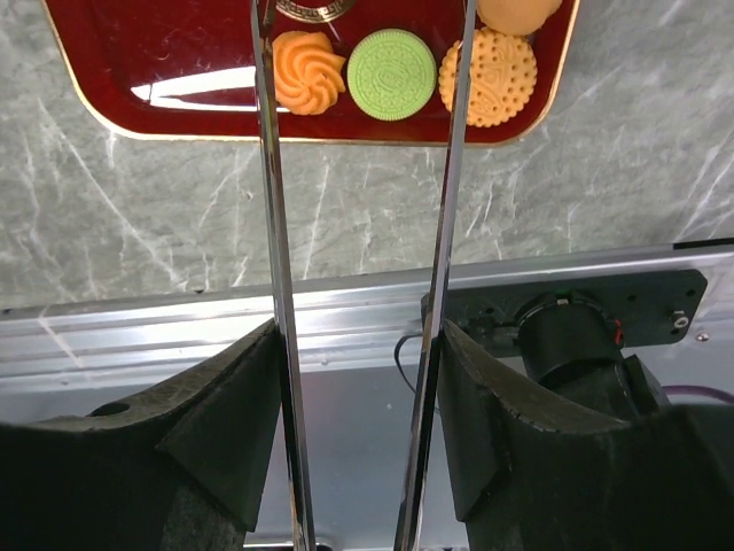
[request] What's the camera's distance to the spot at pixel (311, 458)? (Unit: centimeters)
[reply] 48.2 cm from the camera.
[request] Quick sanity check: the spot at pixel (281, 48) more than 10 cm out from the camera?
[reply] yes
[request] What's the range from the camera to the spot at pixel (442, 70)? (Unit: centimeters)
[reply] I'd estimate 22.3 cm.
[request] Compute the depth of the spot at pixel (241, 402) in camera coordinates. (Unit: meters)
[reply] The depth is 0.100 m.
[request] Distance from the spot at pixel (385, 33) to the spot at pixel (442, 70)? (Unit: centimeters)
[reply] Close to 3.3 cm.
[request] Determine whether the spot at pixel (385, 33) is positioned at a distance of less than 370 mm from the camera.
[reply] yes
